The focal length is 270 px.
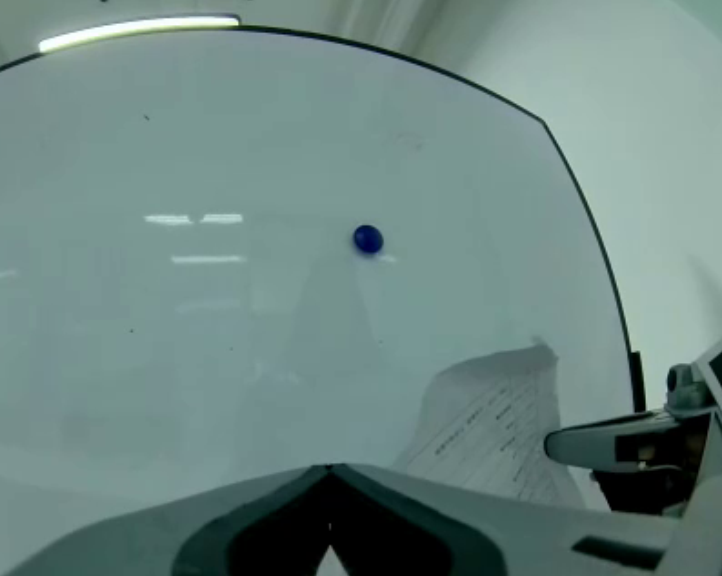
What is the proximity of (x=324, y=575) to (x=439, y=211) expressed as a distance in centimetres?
37.5

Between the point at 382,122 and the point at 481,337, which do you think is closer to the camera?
the point at 481,337

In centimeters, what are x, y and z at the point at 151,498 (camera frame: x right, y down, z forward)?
(-14.7, 14.7, 12.5)

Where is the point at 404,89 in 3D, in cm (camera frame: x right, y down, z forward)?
(7.6, -32.1, 40.9)

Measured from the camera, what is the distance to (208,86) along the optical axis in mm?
281

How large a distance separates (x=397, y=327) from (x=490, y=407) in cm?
12.7

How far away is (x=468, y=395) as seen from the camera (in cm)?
24.5

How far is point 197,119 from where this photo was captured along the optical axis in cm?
25.7

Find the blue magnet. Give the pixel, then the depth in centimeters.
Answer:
[368, 238], 26.0 centimeters

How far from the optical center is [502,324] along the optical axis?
0.30 meters

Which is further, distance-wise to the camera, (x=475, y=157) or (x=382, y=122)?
(x=475, y=157)

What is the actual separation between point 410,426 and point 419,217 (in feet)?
0.71

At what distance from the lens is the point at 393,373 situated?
227mm

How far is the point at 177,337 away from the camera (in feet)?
0.58

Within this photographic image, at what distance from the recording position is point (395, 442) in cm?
20.1

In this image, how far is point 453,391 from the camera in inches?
9.48

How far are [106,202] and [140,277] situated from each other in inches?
3.65

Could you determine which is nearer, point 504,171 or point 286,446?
point 286,446
